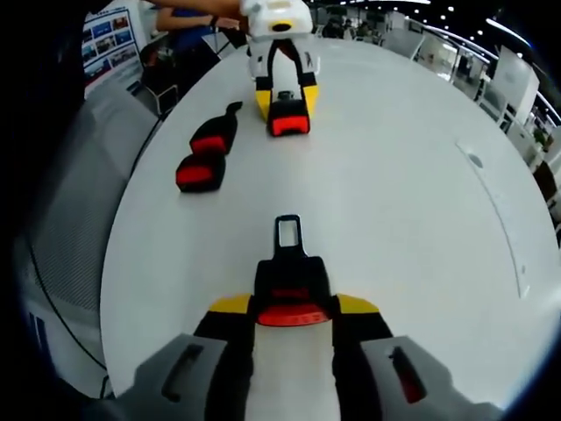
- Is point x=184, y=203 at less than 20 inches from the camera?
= yes
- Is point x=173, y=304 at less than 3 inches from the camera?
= no
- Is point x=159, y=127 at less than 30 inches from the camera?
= yes
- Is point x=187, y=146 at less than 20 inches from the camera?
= yes
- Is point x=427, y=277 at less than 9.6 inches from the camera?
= yes
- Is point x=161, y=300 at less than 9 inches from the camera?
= yes
